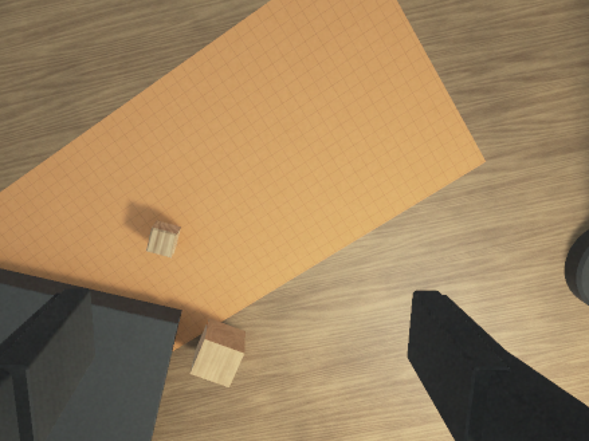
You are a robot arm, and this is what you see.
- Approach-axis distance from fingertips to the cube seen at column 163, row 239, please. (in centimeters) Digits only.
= 27.5
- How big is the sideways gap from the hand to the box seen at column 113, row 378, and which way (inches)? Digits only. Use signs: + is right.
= -5.3
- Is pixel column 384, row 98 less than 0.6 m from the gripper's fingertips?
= Yes
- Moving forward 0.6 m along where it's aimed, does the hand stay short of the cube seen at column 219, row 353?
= No
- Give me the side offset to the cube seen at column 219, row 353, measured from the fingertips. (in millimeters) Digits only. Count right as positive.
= -31
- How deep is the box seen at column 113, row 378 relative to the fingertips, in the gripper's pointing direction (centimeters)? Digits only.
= 27.4
